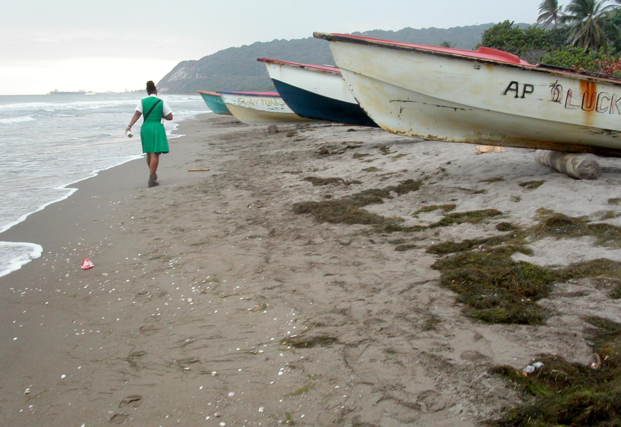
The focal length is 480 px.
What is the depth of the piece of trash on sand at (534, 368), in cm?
213.1
